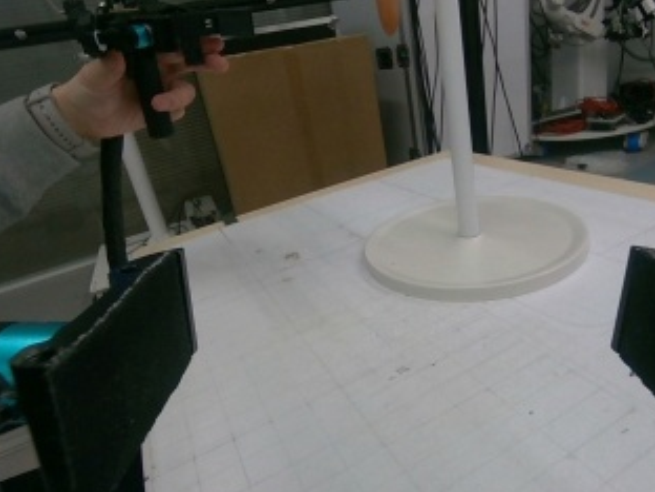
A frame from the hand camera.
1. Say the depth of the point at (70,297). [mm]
2641
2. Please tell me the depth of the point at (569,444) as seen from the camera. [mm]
217
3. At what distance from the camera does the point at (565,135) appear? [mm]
2791
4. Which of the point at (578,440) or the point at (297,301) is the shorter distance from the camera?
point at (578,440)
